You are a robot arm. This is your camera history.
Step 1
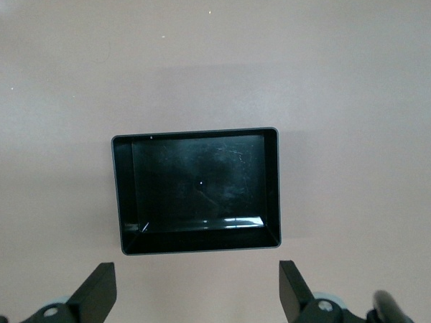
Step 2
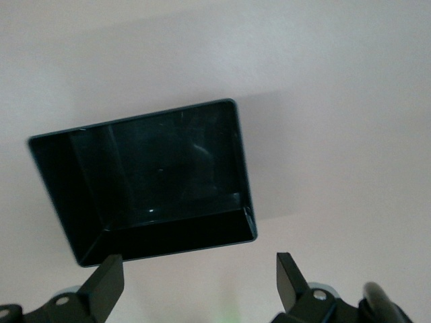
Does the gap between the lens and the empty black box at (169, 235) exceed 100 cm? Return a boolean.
False
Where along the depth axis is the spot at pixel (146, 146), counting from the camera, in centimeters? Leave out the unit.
48.8
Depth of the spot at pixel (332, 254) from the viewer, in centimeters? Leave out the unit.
56.3
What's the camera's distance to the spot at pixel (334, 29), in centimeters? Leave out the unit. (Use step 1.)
59.8
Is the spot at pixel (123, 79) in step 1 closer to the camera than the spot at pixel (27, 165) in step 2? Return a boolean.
False
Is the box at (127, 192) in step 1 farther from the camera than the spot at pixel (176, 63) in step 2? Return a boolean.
True
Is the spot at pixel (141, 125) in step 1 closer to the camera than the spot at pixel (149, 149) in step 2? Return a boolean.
False
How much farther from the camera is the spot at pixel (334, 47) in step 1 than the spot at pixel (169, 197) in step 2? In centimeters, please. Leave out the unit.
7.9
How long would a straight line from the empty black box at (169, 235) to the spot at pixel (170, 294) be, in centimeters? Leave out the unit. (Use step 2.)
19.7
